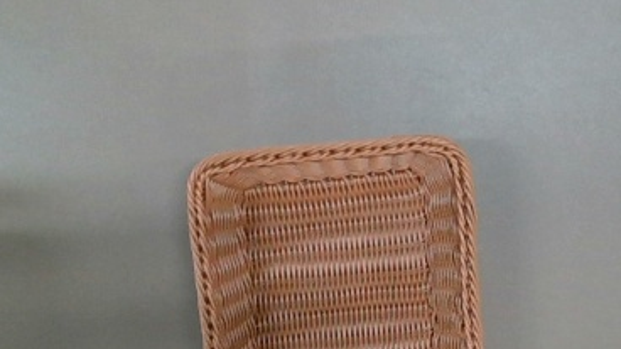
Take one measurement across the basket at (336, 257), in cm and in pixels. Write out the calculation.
Actual size: about 24.4 cm
Edges: (205, 342), (480, 319)
Size in pixels = sqrt((480 - 205)^2 + (342 - 319)^2) = 276 px
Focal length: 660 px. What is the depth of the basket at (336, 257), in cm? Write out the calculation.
Depth = focal length * actual size / size in pixels = 660 * 24.4 / 276 = 58.3 cm
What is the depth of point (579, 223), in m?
0.630
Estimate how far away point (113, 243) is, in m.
0.619
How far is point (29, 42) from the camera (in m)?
0.597
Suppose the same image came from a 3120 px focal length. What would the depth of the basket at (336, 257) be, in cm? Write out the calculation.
Depth = focal length * actual size / size in pixels = 3120 * 24.4 / 276 = 275.8 cm
